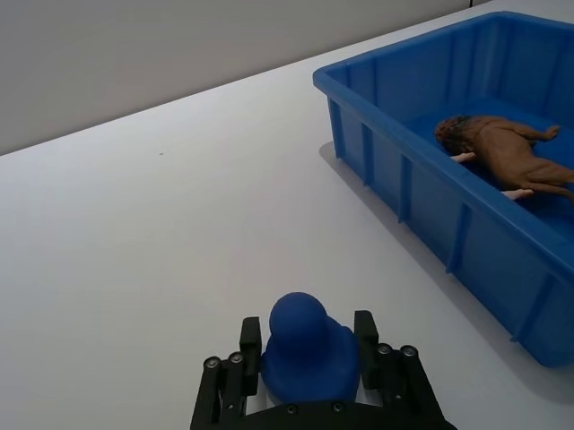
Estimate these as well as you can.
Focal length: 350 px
### Check whether the camera can see a blue rubber duck.
yep

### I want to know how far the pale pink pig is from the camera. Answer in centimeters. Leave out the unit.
not found

### Depth estimate for point (427, 402), please. Answer in centimeters. Leave out the unit.
13.1

